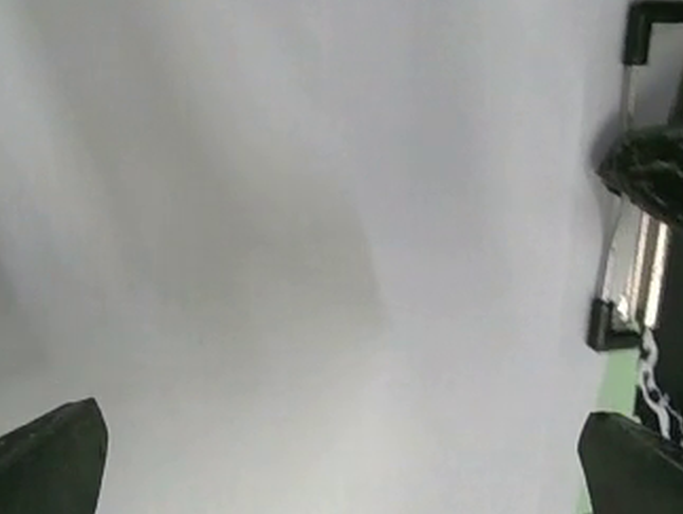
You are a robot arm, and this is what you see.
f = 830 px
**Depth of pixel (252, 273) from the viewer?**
Roughly 0.183 m.

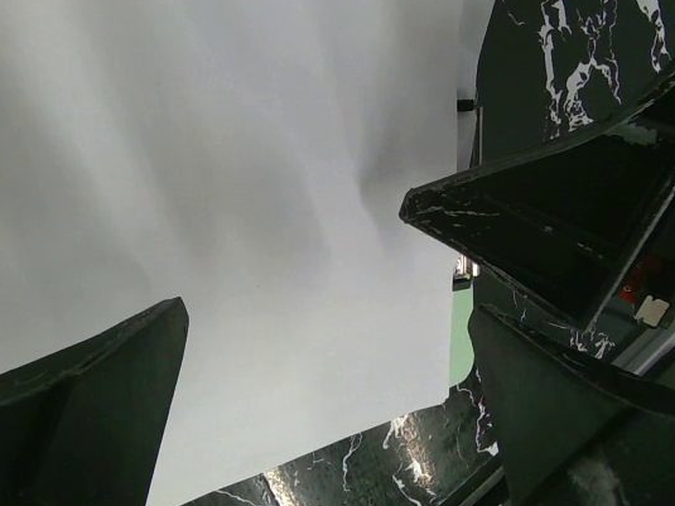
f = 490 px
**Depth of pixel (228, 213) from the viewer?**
Roughly 0.191 m.

